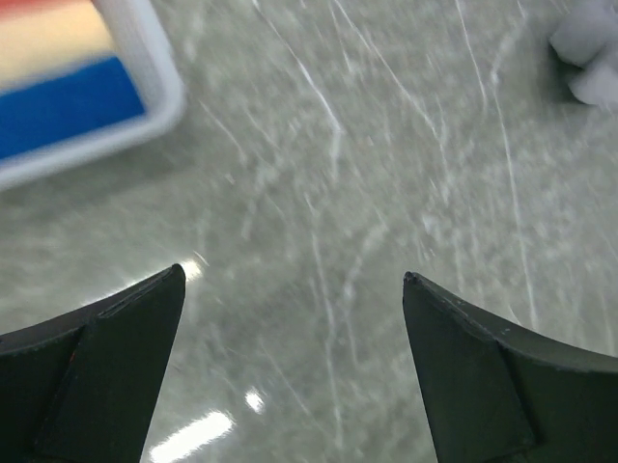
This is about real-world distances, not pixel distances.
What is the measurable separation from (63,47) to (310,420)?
0.43m

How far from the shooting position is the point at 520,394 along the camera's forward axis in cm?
6.6

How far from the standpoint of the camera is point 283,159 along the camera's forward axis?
43.4 cm

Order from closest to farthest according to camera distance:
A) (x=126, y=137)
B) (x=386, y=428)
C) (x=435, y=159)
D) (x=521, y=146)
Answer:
(x=126, y=137) → (x=386, y=428) → (x=435, y=159) → (x=521, y=146)

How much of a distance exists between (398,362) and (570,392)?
0.40 metres

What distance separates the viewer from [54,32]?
0.33 metres

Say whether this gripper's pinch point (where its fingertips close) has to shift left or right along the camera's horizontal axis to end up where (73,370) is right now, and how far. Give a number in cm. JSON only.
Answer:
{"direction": "left", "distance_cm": 4.4}

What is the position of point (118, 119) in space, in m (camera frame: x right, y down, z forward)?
(-0.165, -0.100, 0.327)

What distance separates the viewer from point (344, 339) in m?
0.42

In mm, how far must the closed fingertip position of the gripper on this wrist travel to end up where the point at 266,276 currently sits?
262

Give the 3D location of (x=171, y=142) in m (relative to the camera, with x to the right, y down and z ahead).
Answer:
(-0.146, -0.098, 0.403)

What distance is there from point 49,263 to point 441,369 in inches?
14.78

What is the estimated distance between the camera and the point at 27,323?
342 millimetres

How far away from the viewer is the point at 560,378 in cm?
5.6

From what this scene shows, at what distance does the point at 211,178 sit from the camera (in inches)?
16.07

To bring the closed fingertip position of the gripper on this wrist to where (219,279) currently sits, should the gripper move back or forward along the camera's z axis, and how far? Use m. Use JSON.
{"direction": "forward", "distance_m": 0.244}

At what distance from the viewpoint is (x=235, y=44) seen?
1.445 feet

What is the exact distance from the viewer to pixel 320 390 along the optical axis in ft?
1.32

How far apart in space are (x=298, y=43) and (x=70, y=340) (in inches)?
18.25

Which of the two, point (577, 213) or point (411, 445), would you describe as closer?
point (411, 445)

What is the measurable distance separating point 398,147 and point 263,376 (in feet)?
1.04

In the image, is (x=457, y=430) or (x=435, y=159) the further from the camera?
(x=435, y=159)

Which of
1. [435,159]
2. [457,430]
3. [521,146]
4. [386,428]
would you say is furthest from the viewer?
[521,146]

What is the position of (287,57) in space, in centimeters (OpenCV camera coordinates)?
(-2.5, -21.4, 45.6)

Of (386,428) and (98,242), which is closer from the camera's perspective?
(98,242)

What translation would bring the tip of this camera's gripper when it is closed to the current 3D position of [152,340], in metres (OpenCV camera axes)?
(-0.044, 0.016, -0.030)

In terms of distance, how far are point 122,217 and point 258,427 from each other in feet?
0.83
